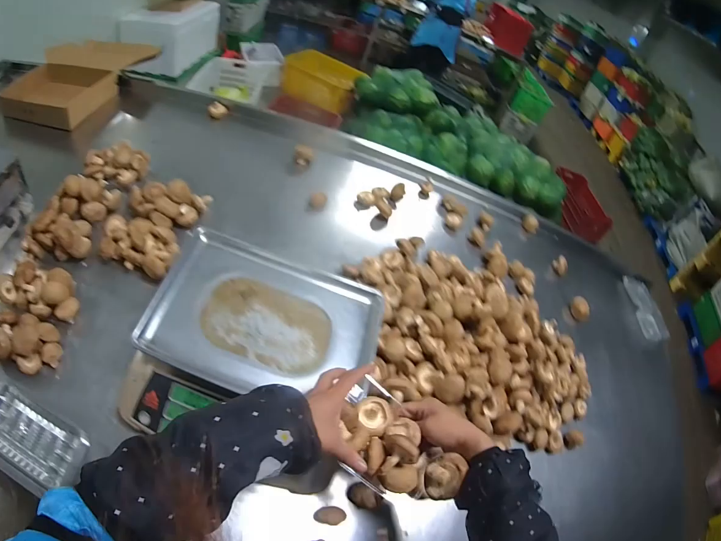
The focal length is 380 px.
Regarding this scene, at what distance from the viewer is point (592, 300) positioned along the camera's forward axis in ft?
3.430

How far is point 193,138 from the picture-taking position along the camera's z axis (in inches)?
38.38

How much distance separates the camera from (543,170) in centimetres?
204.2

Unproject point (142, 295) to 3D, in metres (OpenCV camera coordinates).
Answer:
(-0.396, 0.049, 0.608)

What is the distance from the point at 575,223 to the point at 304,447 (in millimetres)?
2694

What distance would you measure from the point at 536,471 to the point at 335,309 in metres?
0.534

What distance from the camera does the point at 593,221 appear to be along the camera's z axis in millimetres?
2530

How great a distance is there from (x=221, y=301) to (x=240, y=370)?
0.377 ft

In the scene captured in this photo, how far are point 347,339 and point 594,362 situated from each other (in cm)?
75.7

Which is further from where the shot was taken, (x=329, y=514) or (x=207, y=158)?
(x=207, y=158)

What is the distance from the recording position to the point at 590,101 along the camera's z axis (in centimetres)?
636.9

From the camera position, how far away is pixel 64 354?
479mm

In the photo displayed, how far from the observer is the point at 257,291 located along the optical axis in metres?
0.581

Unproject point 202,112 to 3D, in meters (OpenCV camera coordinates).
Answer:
(-0.472, -0.486, 1.009)

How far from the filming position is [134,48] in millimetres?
1006

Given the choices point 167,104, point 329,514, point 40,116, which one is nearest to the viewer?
point 329,514

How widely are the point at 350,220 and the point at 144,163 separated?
20.51 inches

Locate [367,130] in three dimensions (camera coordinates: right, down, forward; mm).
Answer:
(52, -827, 2133)

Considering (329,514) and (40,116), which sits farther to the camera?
(40,116)

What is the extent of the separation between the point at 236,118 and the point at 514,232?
960 mm

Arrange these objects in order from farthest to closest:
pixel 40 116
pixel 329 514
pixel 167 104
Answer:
1. pixel 167 104
2. pixel 40 116
3. pixel 329 514

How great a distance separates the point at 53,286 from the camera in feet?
1.604
